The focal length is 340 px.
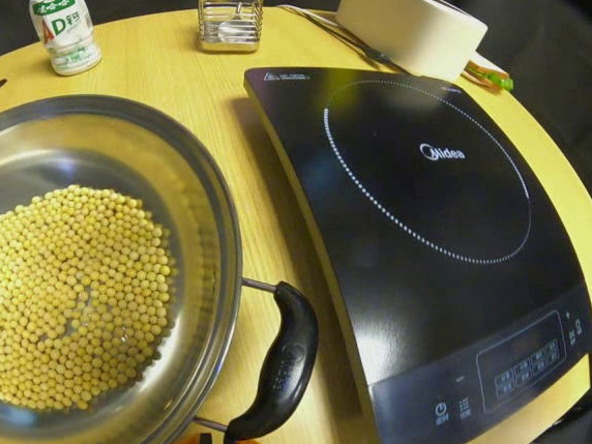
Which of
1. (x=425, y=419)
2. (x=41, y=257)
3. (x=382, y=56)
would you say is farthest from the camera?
(x=382, y=56)

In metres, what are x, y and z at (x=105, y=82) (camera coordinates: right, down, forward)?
(-0.209, -0.207, 0.323)

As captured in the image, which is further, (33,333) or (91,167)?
(91,167)

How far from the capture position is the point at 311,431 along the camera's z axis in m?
0.178

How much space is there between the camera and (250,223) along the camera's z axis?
0.813ft

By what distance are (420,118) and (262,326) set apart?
0.787 feet

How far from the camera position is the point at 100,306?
7.15 inches

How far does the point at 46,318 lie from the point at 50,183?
0.124 m

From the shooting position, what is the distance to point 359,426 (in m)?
0.185

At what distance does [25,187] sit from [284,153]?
0.206m

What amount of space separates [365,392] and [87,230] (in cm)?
22.1

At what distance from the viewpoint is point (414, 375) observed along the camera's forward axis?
6.40 inches

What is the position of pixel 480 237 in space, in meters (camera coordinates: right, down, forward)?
(0.137, 0.005, 0.218)

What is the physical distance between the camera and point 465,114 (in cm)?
29.7

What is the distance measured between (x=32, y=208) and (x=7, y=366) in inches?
5.58

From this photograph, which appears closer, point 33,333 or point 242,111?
point 33,333

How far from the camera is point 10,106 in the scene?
11.28 inches

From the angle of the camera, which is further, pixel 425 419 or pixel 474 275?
pixel 474 275

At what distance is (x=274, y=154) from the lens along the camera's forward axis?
288mm

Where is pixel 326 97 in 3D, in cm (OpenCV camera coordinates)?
(3.1, -11.9, 26.2)

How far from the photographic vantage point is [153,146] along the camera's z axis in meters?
0.204

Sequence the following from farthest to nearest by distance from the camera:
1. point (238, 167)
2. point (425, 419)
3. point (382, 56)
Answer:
point (382, 56) → point (238, 167) → point (425, 419)

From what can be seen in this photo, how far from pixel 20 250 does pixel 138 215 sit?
0.099m
